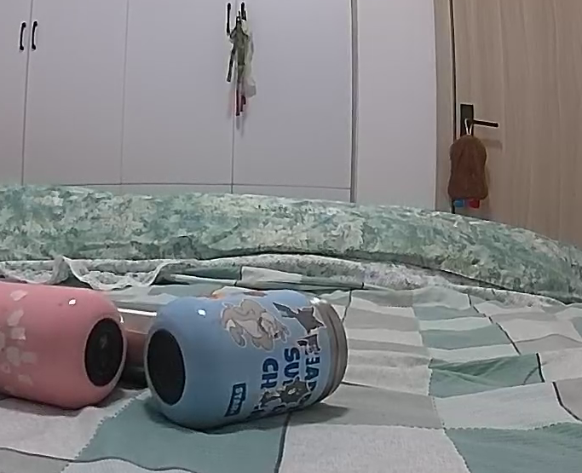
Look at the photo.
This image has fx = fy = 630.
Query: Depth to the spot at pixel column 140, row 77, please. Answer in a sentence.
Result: The range from the camera to the spot at pixel column 140, row 77 is 8 ft.
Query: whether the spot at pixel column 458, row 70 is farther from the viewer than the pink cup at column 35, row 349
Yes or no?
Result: Yes
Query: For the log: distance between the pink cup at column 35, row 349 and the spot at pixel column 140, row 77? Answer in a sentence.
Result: The Euclidean distance from the pink cup at column 35, row 349 to the spot at pixel column 140, row 77 measures 7 ft.
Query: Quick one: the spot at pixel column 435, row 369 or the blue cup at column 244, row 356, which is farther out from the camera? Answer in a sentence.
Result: Of the blue cup at column 244, row 356 and the spot at pixel column 435, row 369, the one farther from the camera is the spot at pixel column 435, row 369.
